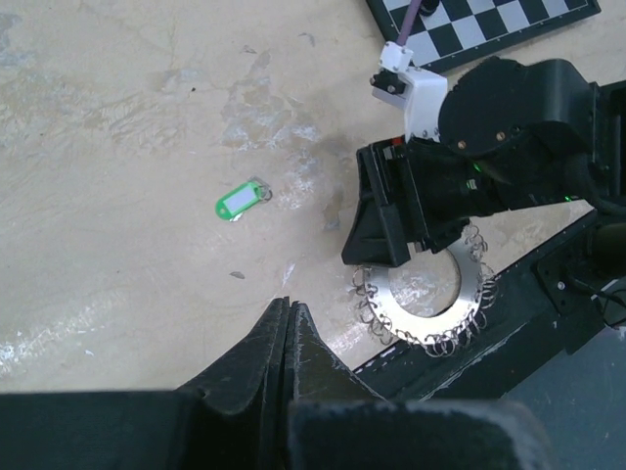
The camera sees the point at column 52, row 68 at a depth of 15.5 in.
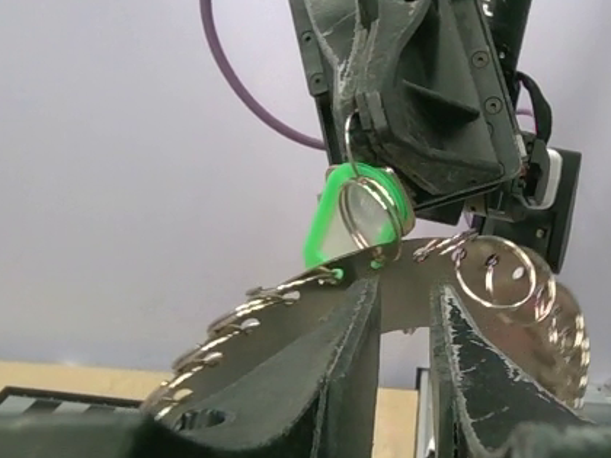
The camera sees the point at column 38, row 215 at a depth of 36.1 in.
